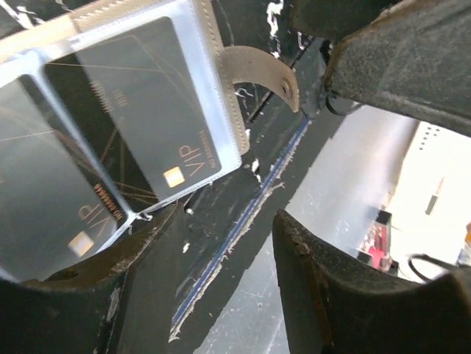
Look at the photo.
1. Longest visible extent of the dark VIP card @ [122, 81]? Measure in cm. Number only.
8.4
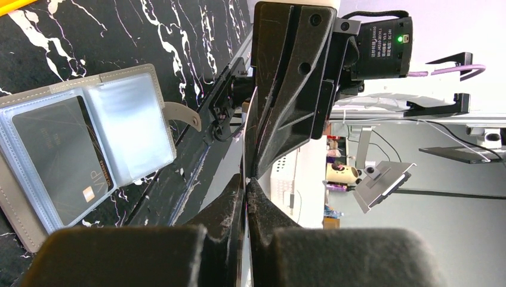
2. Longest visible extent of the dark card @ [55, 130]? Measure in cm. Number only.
8.3
